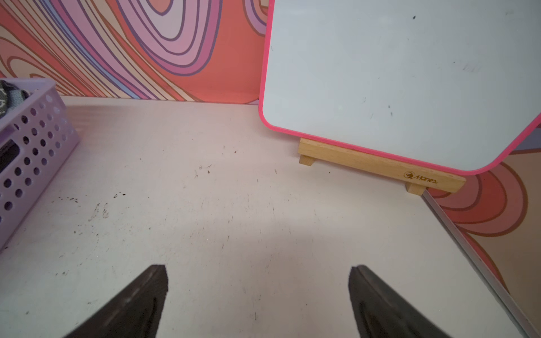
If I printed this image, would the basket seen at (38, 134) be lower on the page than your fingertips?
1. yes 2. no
2
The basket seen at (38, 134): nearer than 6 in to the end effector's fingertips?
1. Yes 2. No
2
